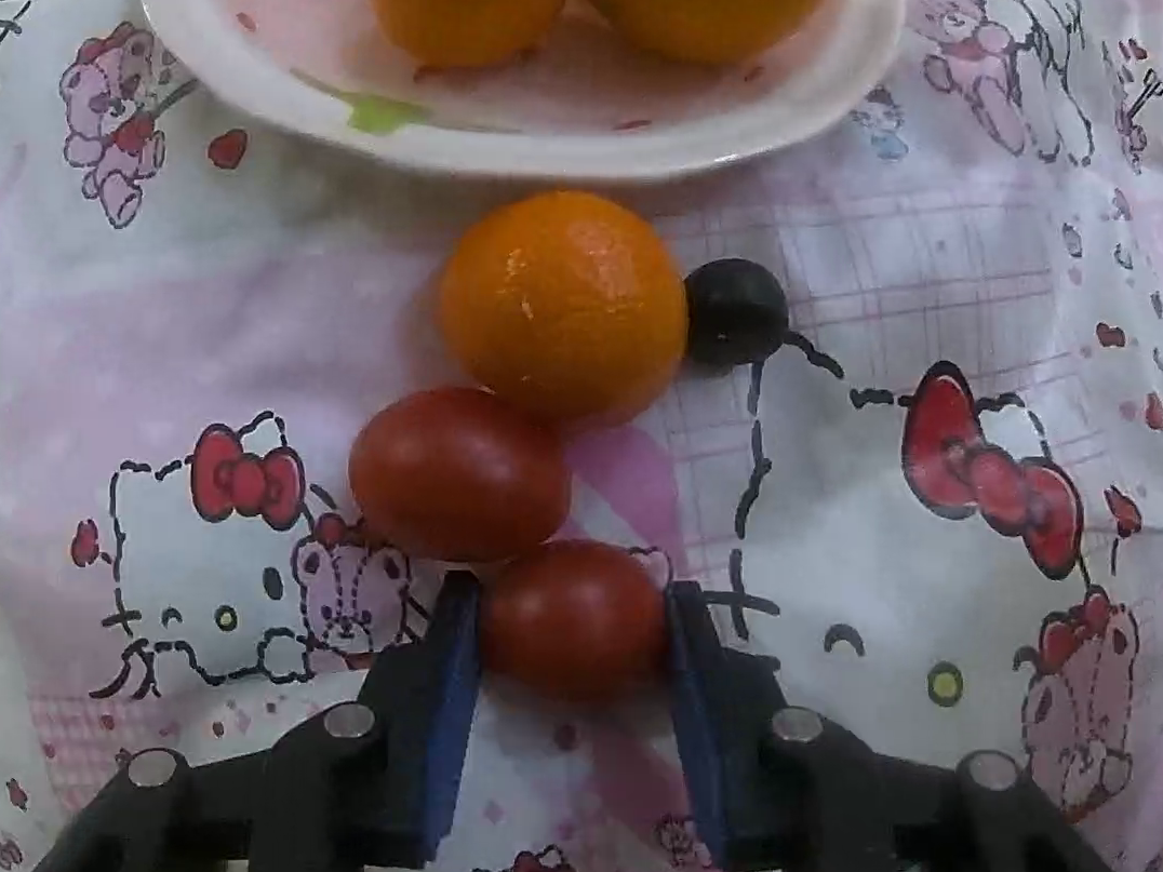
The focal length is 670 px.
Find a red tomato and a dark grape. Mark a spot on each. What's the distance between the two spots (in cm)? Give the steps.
Red tomato: pixel (574, 618), depth ≈ 10.3 cm
Dark grape: pixel (736, 312), depth ≈ 11.8 cm
Offset in the image plane ≈ 6.0 cm
Depth offset = 11.8 - 10.3 = 1.5 cm
Straight-line distance = √(offset in the image plane² + depth offset²) = √(6.0² + 1.5²) = 6.2 cm
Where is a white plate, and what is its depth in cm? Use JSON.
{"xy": [242, 29], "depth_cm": 11.4}
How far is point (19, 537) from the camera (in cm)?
9.9
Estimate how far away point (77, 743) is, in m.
0.10
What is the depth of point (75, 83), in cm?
10.8
